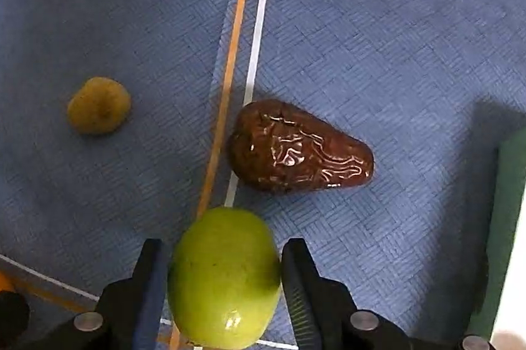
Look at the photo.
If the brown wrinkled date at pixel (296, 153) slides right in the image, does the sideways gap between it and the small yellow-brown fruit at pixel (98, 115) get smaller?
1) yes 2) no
2
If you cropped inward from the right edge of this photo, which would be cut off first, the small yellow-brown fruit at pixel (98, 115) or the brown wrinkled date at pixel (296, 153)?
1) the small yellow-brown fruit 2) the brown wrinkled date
2
